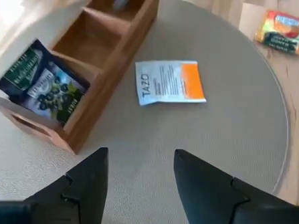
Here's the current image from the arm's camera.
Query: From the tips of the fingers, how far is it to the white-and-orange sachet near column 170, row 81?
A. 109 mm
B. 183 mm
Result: B
